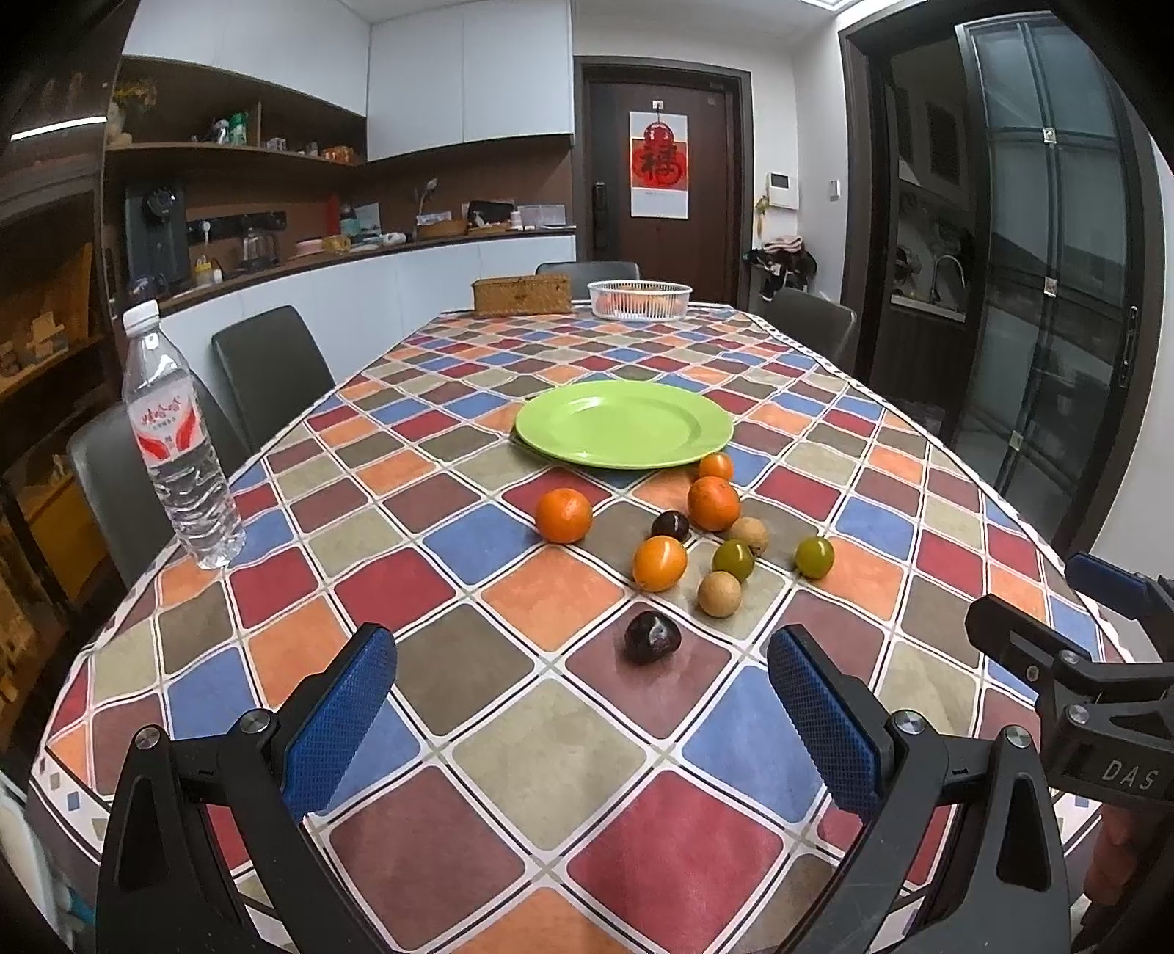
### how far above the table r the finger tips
9.8 centimeters

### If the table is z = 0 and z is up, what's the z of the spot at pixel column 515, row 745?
0.0 centimeters

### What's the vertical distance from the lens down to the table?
19.8 centimeters

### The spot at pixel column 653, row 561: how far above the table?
2.3 centimeters

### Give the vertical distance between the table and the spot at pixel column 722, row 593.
1.9 centimeters

